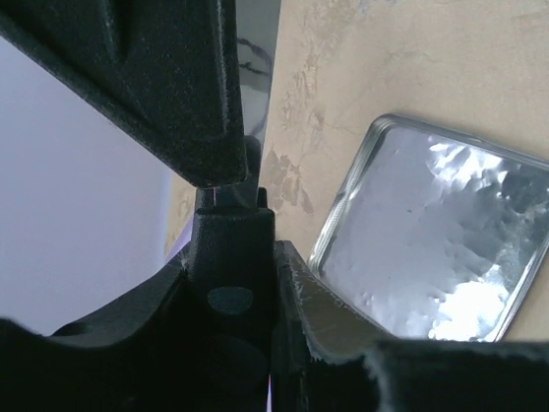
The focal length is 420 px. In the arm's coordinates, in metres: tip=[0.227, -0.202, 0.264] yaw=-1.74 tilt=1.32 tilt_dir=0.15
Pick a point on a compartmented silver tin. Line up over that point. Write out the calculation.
Compartmented silver tin: pixel (438, 234)
Going straight down, the gripper lands at: (525, 290)
Offset right in the picture ≈ -0.057 m
Offset up in the picture ≈ 0.049 m
Picture right, in the arm's axes = (cos(yaw), sin(yaw)) = (cos(-1.74), sin(-1.74)) = (-0.168, -0.986)
Picture up, in the arm's axes = (-sin(yaw), cos(yaw)) = (0.986, -0.168)
Move = offset right × picture right + offset up × picture up = -0.057 × (-0.168, -0.986) + 0.049 × (0.986, -0.168) = (0.058, 0.048) m
Target = tip + move = (0.227, -0.202) + (0.058, 0.048) = (0.285, -0.154) m
Distance to move = √(0.058² + 0.048²) = 0.075 m
Lined up before the move (within 0.02 m)? 0.075 ≥ 0.02, so no
